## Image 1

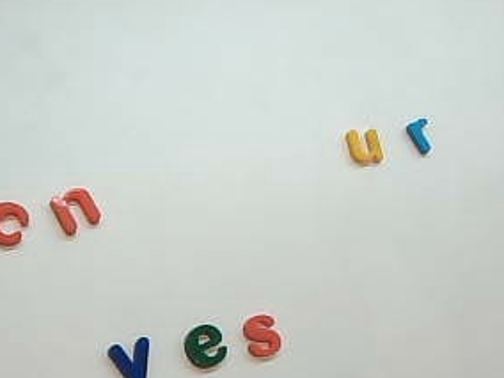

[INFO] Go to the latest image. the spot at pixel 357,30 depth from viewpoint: 58 cm.
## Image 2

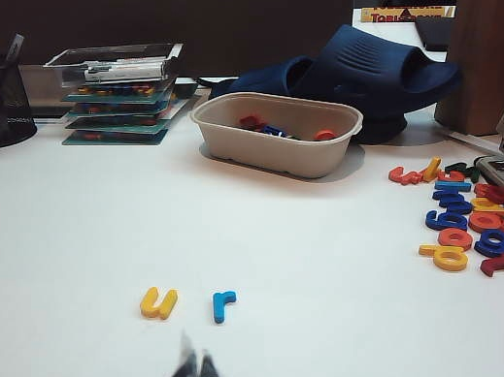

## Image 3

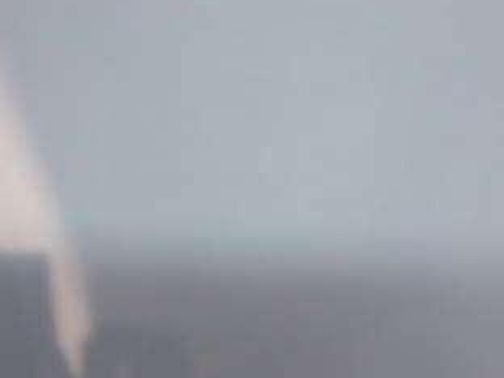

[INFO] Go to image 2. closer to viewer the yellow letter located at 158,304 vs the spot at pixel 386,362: The spot at pixel 386,362.
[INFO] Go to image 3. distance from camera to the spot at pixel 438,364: 11 cm.
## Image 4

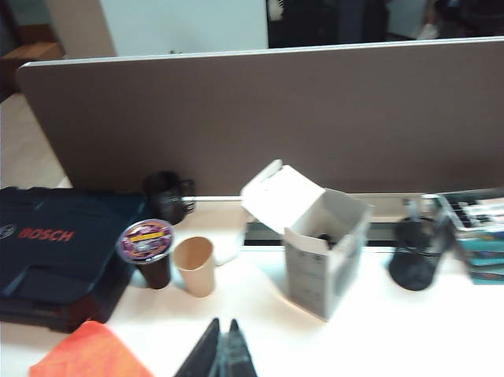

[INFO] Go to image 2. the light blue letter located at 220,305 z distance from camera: 30 cm.
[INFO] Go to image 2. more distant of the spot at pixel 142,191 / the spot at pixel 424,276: The spot at pixel 142,191.
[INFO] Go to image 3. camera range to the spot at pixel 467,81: 10 cm.
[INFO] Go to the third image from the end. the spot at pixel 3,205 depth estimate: 44 cm.
